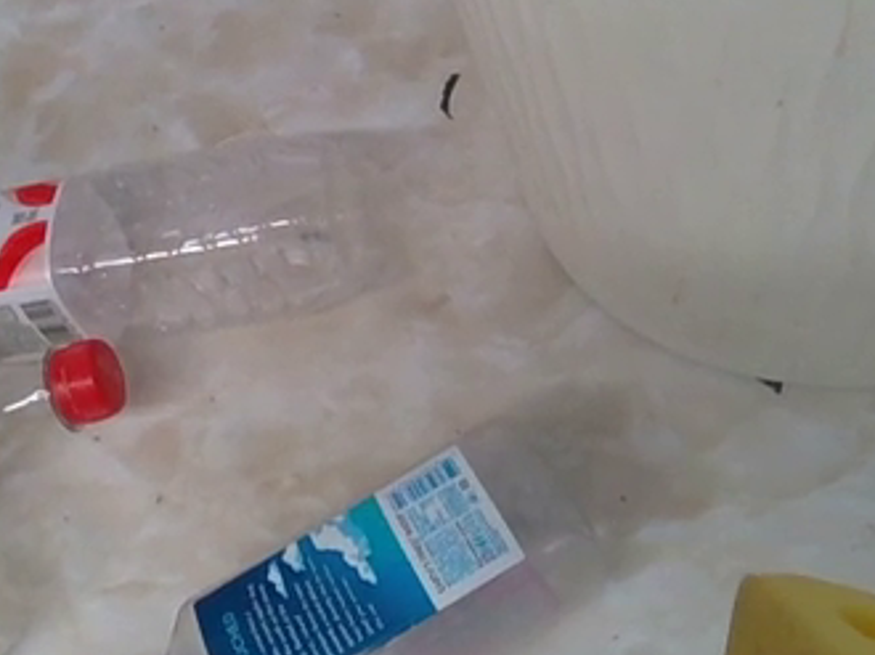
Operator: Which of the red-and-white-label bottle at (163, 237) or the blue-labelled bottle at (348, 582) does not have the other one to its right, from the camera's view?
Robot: The blue-labelled bottle.
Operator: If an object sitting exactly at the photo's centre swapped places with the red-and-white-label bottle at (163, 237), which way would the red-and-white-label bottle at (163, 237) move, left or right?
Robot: Right.
